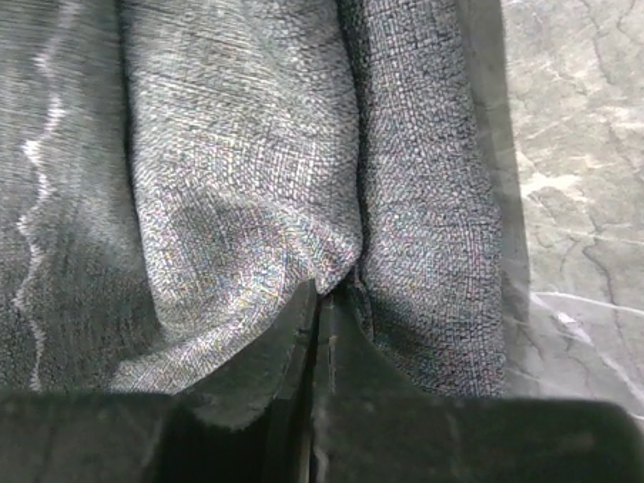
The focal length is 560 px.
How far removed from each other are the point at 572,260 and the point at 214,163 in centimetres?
8.0

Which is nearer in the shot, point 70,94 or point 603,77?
point 603,77

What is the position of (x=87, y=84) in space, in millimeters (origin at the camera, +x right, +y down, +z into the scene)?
(-53, -36, 128)

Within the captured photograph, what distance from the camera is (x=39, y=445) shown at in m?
0.03

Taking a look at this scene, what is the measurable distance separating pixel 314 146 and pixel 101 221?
65 mm

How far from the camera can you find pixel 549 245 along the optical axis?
0.11 metres

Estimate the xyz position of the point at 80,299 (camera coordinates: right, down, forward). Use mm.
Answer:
(-64, 16, 152)

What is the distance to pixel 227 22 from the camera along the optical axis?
4.51 inches

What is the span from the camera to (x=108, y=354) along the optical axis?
0.16 metres

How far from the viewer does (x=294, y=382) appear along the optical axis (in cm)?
9.0

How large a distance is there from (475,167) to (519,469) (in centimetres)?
8.7

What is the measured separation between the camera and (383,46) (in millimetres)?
105

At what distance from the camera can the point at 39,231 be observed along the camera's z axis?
13.8cm

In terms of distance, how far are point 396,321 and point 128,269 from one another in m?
0.08

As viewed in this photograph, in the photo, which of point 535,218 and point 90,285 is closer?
point 535,218

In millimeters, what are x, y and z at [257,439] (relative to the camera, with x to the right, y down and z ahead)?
(-7, 22, 64)

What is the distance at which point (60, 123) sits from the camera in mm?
129

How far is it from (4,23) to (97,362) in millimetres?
92

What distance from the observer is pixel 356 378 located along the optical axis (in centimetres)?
8.4

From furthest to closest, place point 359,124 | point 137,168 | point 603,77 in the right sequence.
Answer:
point 137,168
point 359,124
point 603,77

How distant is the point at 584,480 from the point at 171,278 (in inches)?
5.23

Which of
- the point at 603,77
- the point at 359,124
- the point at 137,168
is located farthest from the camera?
the point at 137,168

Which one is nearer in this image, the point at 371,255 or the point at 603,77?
the point at 603,77
